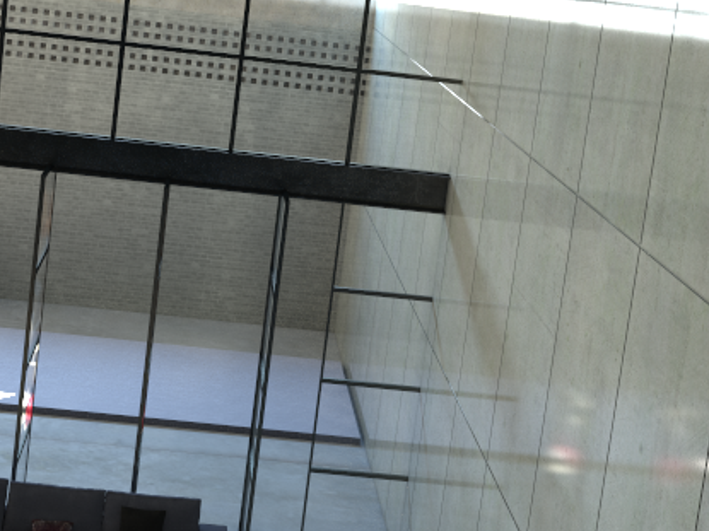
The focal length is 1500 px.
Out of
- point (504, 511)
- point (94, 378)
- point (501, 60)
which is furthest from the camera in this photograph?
point (94, 378)

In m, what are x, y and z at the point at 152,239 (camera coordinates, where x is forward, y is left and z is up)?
(21.83, 2.94, 0.38)

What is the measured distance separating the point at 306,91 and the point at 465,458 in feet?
12.2

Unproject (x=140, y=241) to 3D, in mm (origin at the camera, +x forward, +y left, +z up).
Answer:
(21823, 3113, 358)

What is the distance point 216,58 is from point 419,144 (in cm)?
203

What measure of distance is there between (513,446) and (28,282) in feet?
42.2

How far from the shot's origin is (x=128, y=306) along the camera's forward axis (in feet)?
72.3

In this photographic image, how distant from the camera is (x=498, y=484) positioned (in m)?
10.8

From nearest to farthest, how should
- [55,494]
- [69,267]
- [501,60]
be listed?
[501,60] < [55,494] < [69,267]

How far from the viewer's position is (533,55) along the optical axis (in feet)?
35.6

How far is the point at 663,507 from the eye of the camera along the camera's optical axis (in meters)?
7.26

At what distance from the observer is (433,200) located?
13.9 metres

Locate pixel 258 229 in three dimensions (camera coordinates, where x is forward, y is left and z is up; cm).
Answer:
(2193, 140, 54)

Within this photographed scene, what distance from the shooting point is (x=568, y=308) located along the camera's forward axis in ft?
30.5

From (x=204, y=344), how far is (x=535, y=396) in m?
11.6

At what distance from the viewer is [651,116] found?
7941 mm

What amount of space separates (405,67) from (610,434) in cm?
613

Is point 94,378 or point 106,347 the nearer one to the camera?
point 94,378

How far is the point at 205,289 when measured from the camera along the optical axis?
72.4ft

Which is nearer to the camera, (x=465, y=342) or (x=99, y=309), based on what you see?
(x=465, y=342)

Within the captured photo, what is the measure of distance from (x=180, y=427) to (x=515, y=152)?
771 centimetres

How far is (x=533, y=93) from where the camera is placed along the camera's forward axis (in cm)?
1074
